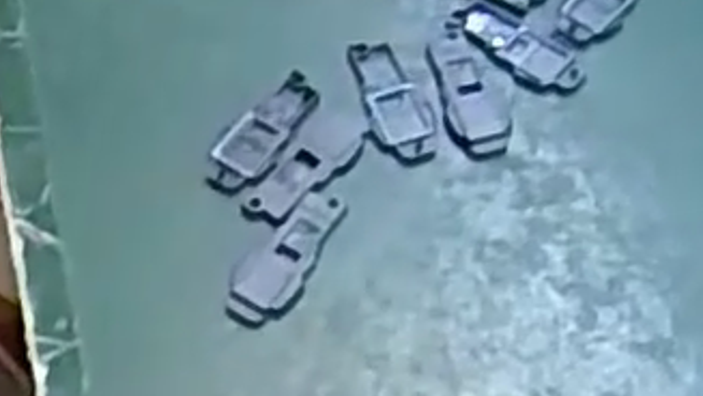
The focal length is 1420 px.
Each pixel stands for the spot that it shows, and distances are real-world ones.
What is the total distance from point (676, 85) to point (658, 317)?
0.07 metres

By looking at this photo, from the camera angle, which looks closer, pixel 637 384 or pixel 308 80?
pixel 637 384

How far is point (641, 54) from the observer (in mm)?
395

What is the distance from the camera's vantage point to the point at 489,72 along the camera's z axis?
0.39 m

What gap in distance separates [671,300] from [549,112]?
6.1cm

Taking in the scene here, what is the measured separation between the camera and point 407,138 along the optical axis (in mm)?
377

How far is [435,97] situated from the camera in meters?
0.38

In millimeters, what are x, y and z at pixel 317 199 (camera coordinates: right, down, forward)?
(-9, 0, 365)

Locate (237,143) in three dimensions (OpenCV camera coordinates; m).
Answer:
(-0.030, -0.015, 0.376)

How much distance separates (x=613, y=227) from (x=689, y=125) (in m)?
0.04

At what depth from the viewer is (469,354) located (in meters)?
0.35

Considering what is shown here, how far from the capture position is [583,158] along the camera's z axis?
37.5cm

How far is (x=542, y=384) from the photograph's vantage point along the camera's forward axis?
0.34 metres

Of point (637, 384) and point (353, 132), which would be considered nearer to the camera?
point (637, 384)

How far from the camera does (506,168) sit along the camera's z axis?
1.221ft

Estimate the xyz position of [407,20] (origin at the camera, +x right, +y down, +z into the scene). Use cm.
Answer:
(1.6, -5.0, 39.8)

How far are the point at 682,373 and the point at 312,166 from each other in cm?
10.5

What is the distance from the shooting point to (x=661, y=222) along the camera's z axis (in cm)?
36.6

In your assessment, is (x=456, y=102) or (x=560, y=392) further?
(x=456, y=102)

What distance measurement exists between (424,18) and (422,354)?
0.10 metres

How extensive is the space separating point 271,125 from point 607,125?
3.49 inches
